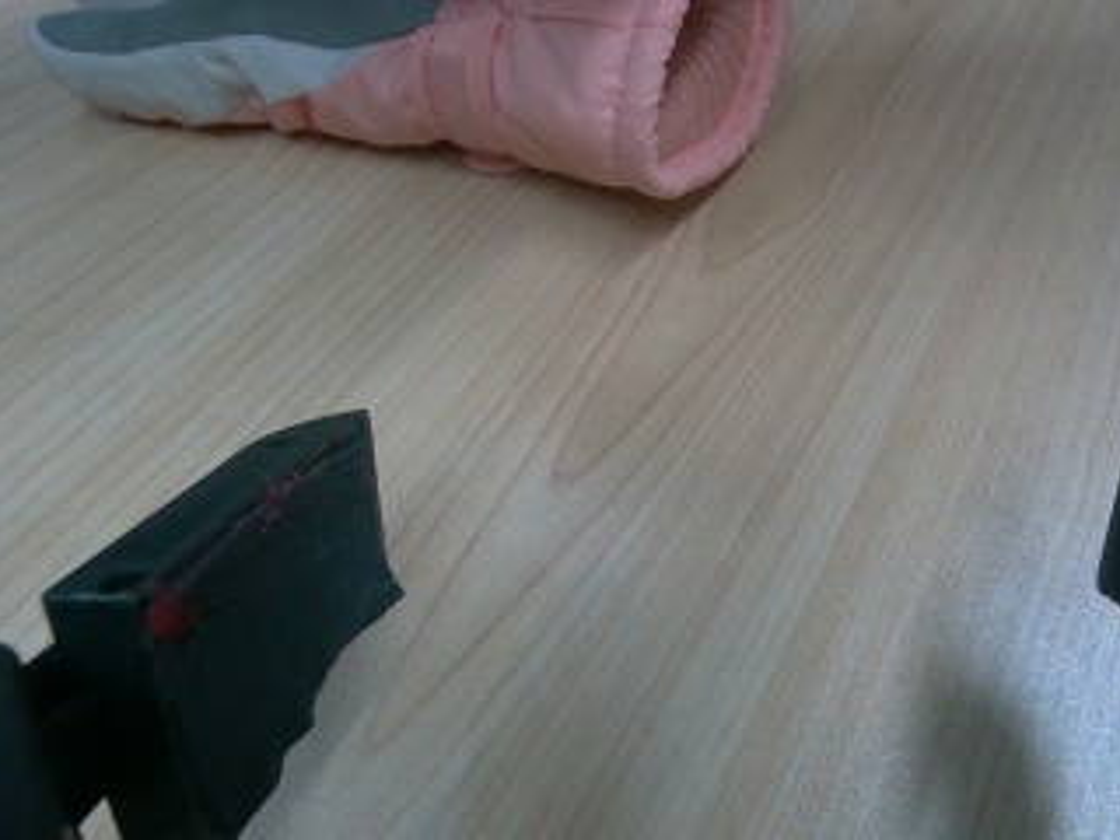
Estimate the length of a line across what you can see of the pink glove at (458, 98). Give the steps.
Actual size ≈ 17.9 cm
Endpoints: (89, 98), (768, 98)
Apparent size = 768 - 89 = 679 px
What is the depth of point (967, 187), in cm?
17.5
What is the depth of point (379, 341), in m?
0.155
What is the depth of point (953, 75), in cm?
20.2
